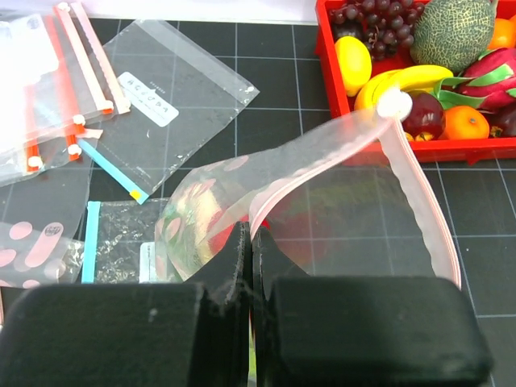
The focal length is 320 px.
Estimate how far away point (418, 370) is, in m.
0.029
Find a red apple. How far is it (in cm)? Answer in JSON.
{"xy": [423, 124], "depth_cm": 43.9}
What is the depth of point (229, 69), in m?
0.530
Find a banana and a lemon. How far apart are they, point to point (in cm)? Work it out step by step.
Banana: pixel (422, 76), depth ≈ 46.6 cm
Lemon: pixel (353, 56), depth ≈ 47.5 cm
Offset across the image ≈ 10.5 cm
Depth offset = 47.5 − 46.6 = 0.9 cm
Straight-line distance = √(offset across the image² + depth offset²) = √(10.5² + 0.9²) = 10.5 cm
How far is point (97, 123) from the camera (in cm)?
47.4
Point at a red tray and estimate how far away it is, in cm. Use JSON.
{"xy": [472, 151], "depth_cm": 43.8}
